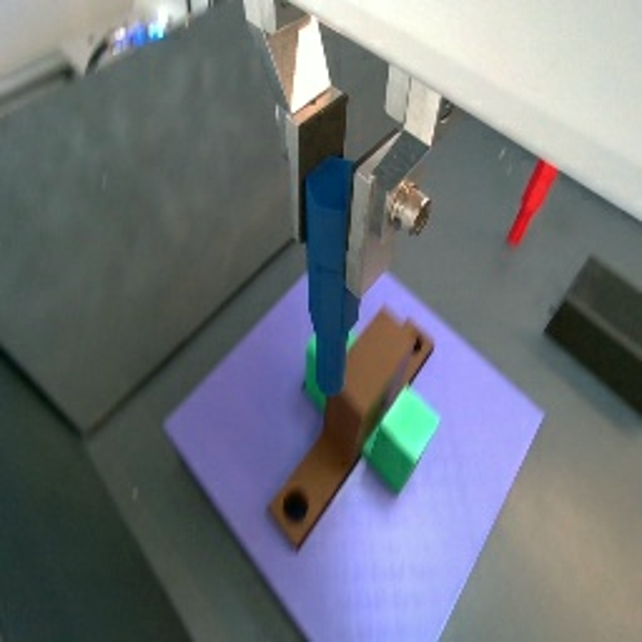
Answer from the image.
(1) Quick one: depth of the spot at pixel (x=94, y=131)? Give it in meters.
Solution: 0.352 m.
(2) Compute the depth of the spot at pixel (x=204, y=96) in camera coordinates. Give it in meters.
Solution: 0.408 m.
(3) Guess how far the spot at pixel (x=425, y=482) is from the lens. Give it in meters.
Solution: 0.307 m.
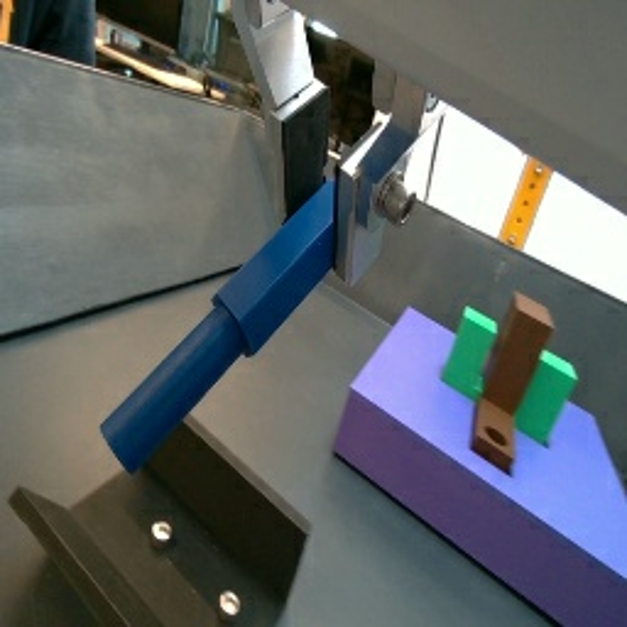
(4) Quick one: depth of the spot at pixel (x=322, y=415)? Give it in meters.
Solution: 0.371 m.
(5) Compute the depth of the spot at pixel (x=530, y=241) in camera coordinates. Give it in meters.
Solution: 0.643 m.
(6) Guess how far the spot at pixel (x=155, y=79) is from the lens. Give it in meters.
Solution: 2.405 m.
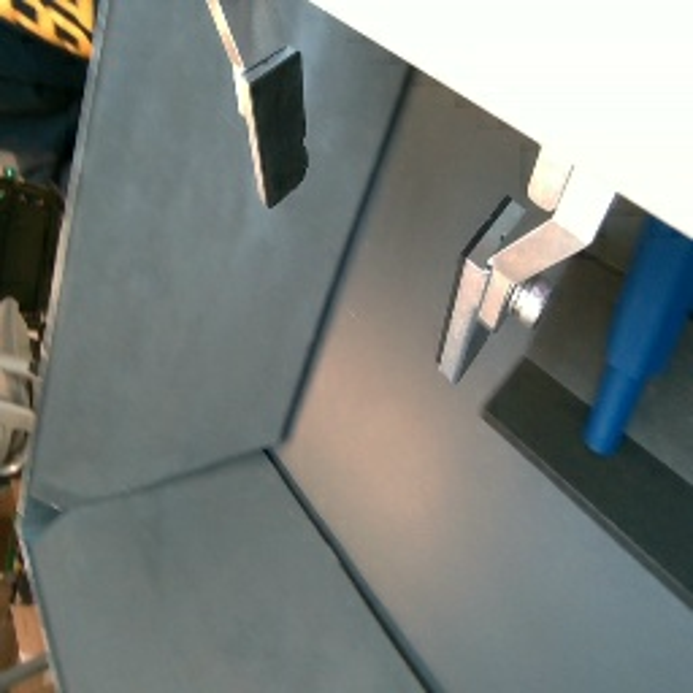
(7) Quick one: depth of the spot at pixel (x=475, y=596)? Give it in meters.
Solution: 0.268 m.
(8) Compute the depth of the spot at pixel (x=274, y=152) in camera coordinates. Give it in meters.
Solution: 0.154 m.
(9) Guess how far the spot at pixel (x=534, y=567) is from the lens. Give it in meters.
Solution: 0.246 m.
